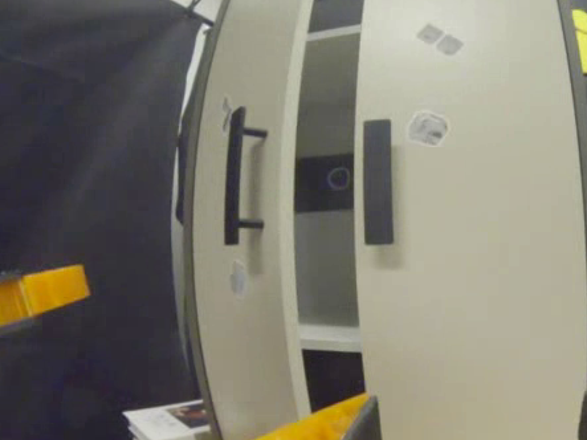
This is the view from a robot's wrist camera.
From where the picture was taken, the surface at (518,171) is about 40.4cm away.
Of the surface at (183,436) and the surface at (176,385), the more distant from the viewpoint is the surface at (176,385).
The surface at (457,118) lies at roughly 43.9cm from the camera.
